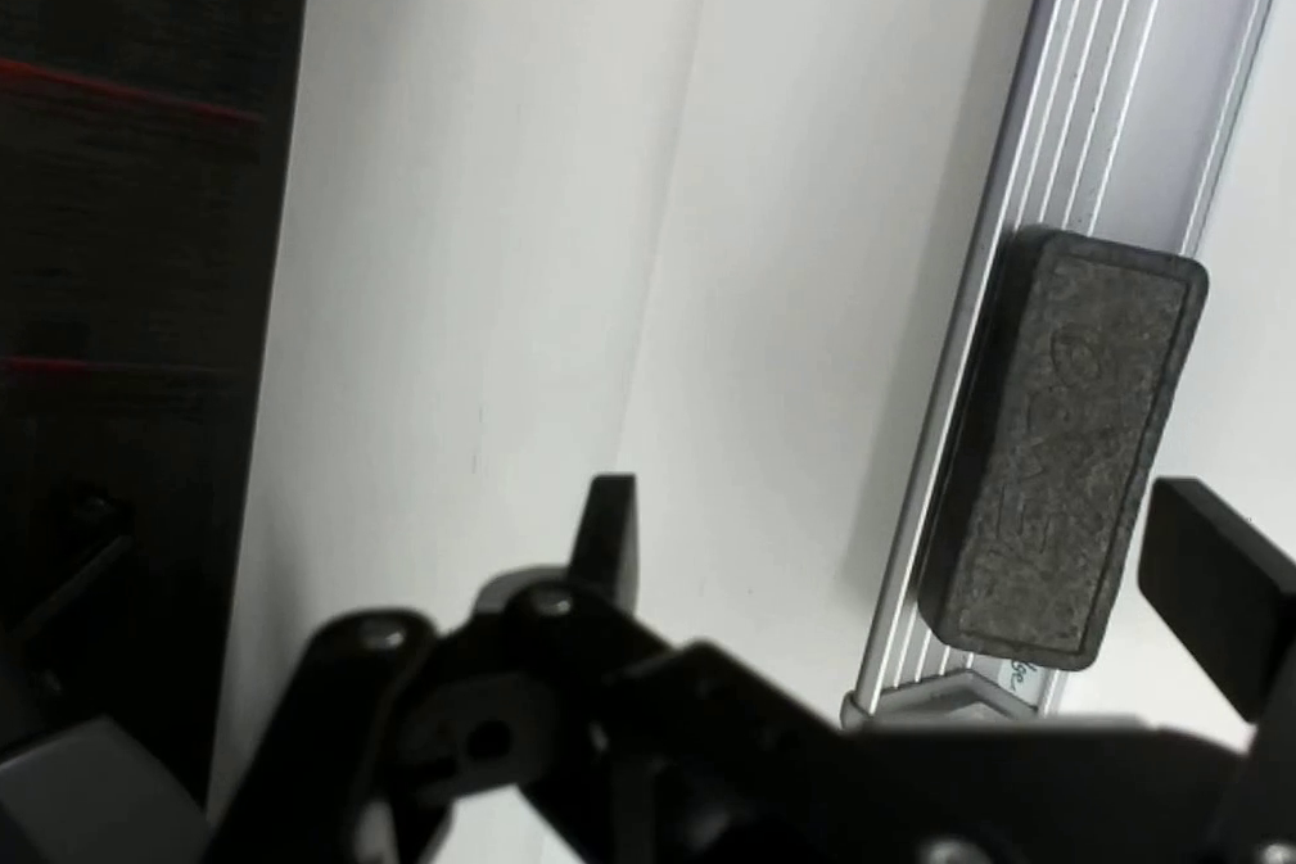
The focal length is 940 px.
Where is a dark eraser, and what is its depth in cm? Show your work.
Pixel: (1089, 313)
Edge pixels: (987, 654), (1111, 243)
Span in the image = √((1111 - 987)² + (654 - 243)²) = 429 px
Actual span ≈ 12.1 cm
Depth = focal length · actual span / span in the image = 940 · 12.1 / 429 = 26.5 cm
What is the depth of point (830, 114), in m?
0.395
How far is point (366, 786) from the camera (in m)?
0.085
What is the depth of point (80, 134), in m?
0.948
